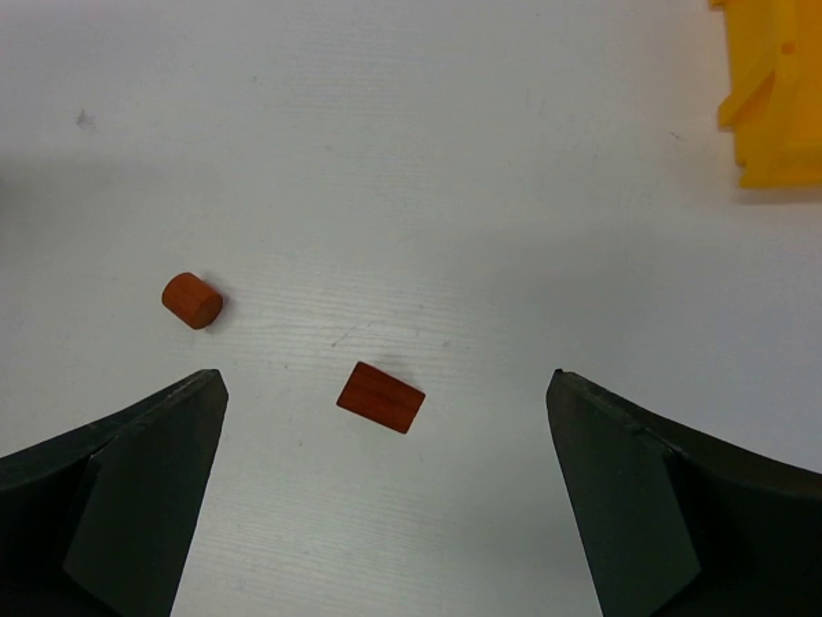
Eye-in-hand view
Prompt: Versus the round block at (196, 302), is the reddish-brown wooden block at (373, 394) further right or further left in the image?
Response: right

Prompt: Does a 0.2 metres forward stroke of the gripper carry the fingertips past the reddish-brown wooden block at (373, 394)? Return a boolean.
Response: true

